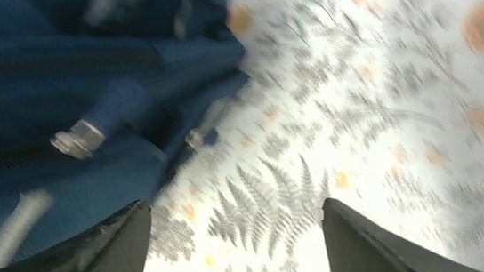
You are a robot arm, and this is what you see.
the bag @ (52, 52) distance from fingertips - 101 mm
